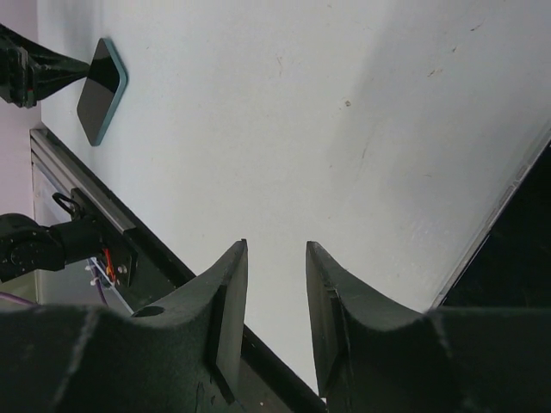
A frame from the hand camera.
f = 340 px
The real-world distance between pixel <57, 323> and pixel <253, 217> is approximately 28 cm.
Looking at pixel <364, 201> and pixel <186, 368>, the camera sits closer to pixel <186, 368>.
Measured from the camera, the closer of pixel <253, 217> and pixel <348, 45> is pixel <348, 45>.
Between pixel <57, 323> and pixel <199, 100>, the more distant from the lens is pixel <199, 100>.
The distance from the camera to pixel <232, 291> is 10 cm.
